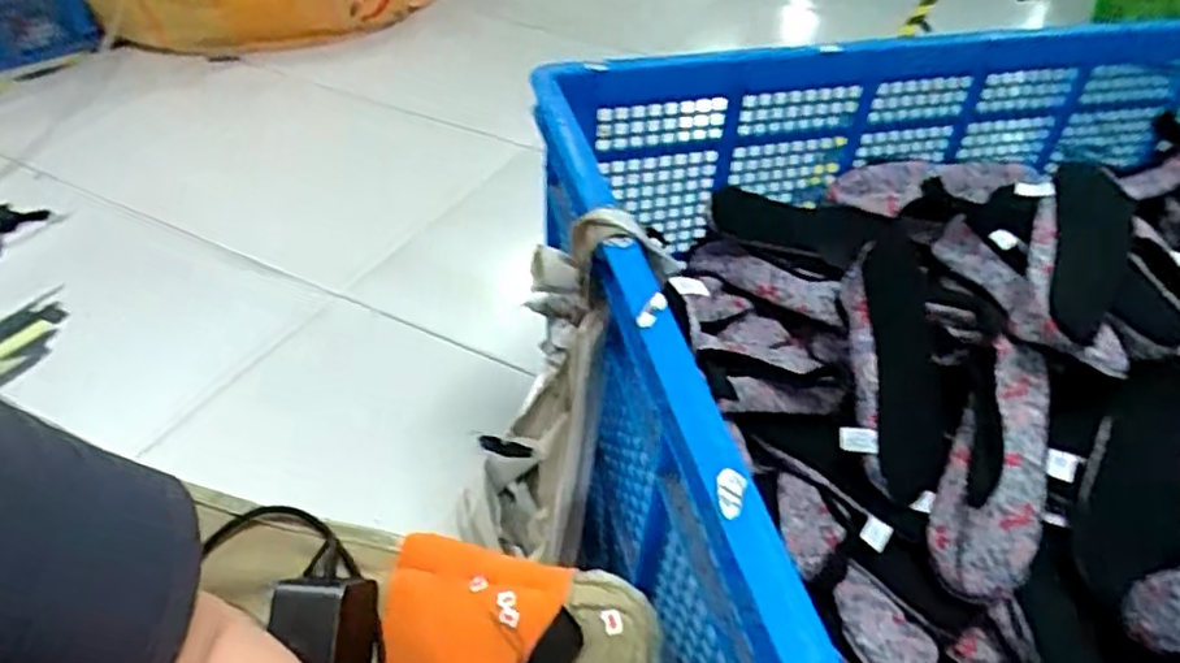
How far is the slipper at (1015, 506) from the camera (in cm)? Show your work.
Opposite edges: (1035, 350), (965, 595)
Real size across the line of sight ~ 22.9 cm
Size in pixels = sqrt((1035 - 965)**2 + (595 - 350)**2) = 255 px
Focal length ~ 780 px
Distance from the camera = focal length * real size / size in pixels = 780 * 22.9 / 255 = 70.0 cm
